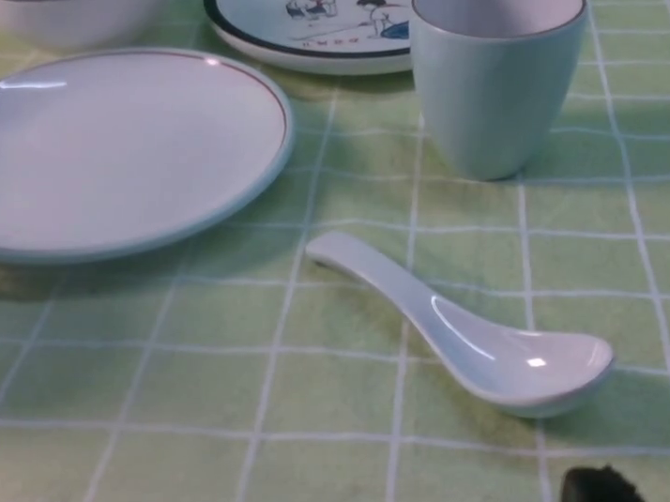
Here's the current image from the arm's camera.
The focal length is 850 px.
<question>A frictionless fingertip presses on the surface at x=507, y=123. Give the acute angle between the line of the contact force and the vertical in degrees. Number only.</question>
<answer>78</answer>
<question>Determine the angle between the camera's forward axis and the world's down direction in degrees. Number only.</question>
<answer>52</answer>
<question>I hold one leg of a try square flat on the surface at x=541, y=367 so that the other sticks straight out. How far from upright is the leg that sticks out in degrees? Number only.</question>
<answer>26</answer>
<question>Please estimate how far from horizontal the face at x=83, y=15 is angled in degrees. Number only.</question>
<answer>76</answer>
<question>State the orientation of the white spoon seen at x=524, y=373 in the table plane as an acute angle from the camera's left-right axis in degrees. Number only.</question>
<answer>44</answer>
